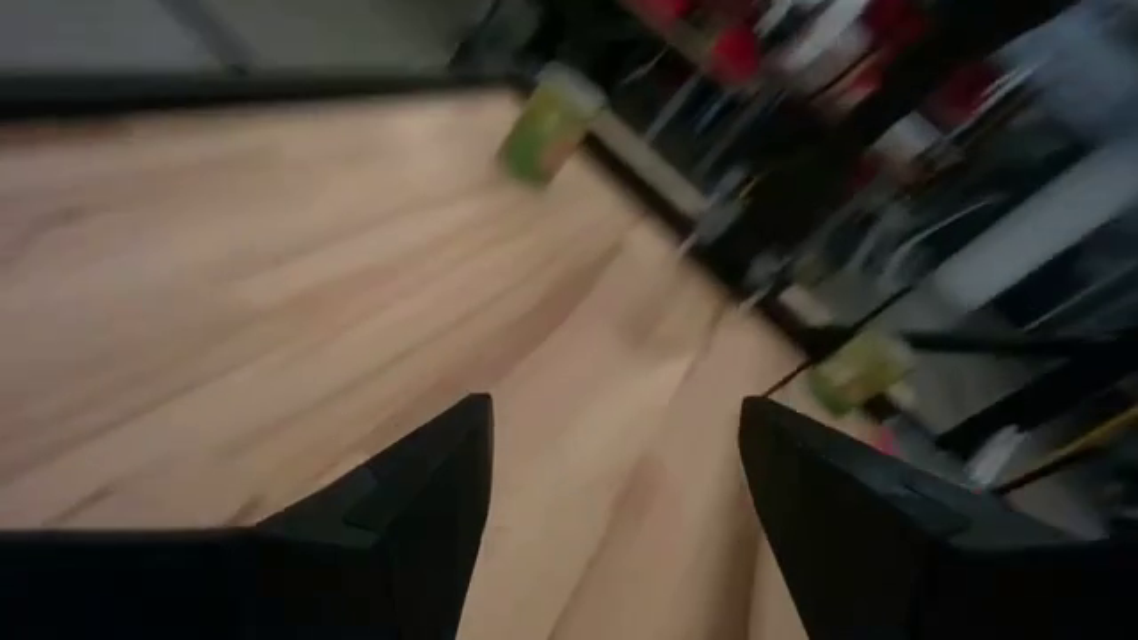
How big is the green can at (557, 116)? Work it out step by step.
True size ≈ 12.3 cm
Endpoints: (524, 180), (579, 75)
Apparent size = √((579 - 524)² + (180 - 75)²) = 119 px
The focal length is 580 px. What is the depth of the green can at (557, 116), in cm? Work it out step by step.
Distance = focal length × true size / apparent size = 580 × 12.3 / 119 = 59.9 cm
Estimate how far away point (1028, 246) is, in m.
3.706
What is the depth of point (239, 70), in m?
0.417
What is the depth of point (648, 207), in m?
0.768
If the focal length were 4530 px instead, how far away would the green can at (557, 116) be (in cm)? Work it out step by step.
Distance = focal length × true size / apparent size = 4530 × 12.3 / 119 = 468.2 cm
